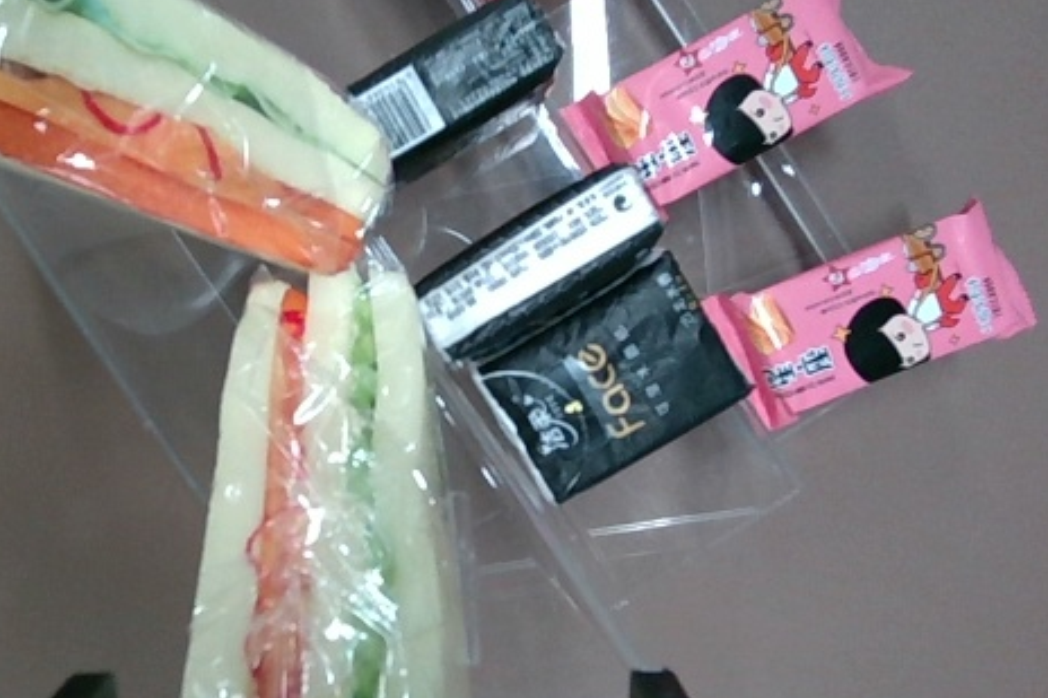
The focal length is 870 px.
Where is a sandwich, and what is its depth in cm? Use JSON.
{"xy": [319, 608], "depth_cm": 16.9}
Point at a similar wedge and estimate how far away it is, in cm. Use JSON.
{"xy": [46, 53], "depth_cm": 17.0}
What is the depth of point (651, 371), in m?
0.270
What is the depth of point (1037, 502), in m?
0.393
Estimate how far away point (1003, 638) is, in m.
0.398
